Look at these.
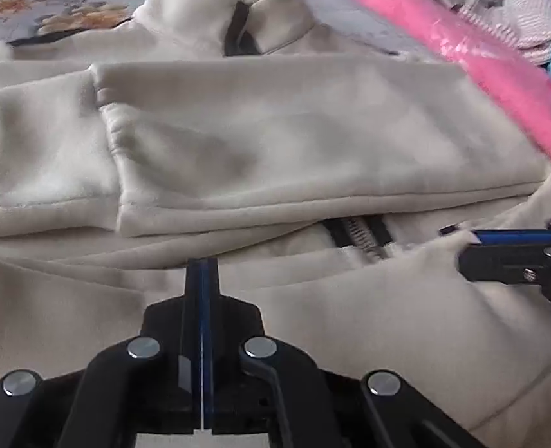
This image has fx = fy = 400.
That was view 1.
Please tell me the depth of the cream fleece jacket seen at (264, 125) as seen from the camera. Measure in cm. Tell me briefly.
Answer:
24.7 centimeters, roughly.
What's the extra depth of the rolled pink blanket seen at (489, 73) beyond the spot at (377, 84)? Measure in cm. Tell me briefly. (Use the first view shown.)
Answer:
Just about 14.1 centimeters.
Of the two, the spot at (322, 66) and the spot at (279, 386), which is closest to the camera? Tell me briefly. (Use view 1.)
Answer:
The spot at (279, 386) is nearer the lens.
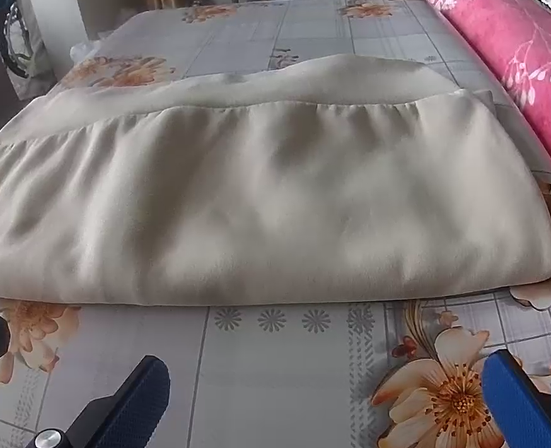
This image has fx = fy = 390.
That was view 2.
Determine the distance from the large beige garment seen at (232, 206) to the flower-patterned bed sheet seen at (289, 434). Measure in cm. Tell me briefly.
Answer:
I get 13.4 centimeters.
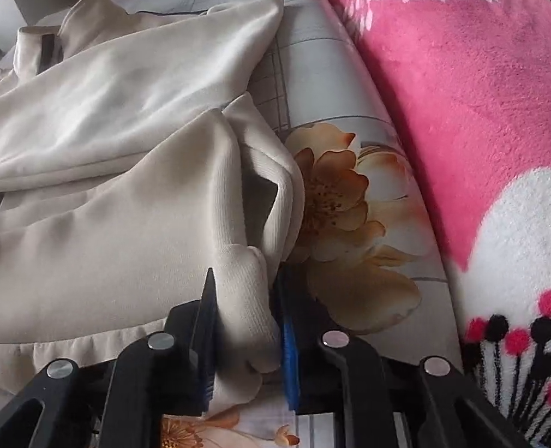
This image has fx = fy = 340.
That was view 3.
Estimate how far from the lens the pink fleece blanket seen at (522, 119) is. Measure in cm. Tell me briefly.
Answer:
Somewhere near 13.7 centimeters.
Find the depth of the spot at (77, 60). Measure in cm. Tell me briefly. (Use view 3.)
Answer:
Depth: 25.9 centimeters.
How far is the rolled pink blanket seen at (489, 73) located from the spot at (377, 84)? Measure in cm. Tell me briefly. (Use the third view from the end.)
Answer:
About 26.5 centimeters apart.
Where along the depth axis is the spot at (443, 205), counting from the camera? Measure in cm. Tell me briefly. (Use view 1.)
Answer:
Somewhere near 24.0 centimeters.
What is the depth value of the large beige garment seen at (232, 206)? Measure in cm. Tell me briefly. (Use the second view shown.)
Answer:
That's 23.6 centimeters.
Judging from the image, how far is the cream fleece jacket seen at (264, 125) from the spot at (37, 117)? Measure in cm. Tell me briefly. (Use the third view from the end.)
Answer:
The distance is about 13.9 centimeters.
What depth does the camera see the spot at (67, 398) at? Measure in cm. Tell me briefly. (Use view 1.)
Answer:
Estimated at 6.7 centimeters.
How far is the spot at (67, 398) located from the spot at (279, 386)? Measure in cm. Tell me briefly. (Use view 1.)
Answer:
Close to 4.2 centimeters.
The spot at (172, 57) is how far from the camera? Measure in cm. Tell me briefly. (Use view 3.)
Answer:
About 24.2 centimeters from the camera.
